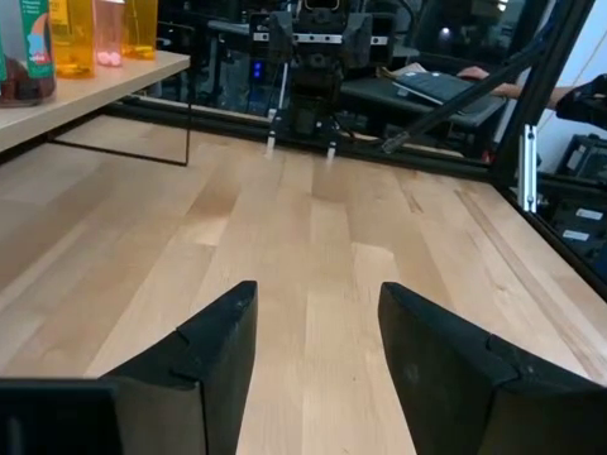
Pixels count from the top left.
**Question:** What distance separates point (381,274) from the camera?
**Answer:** 416 millimeters

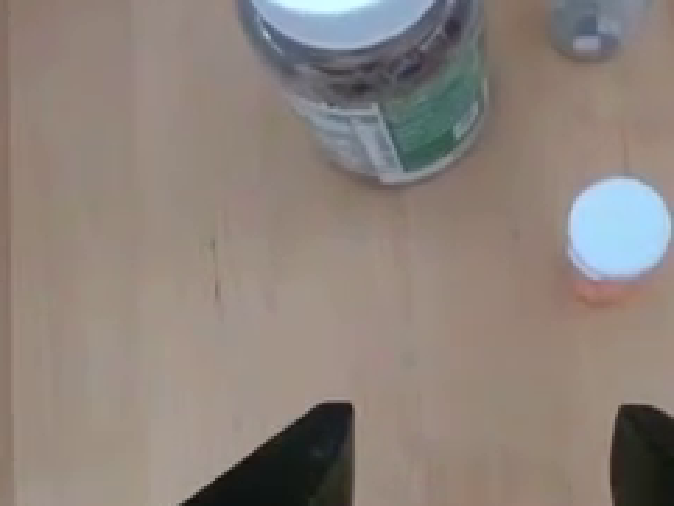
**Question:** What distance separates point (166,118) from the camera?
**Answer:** 327 millimeters

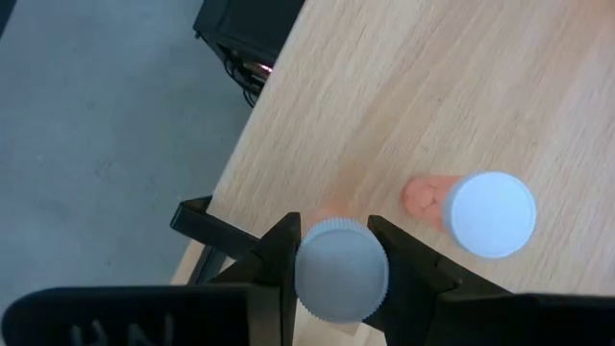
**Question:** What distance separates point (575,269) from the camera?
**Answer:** 150 millimeters

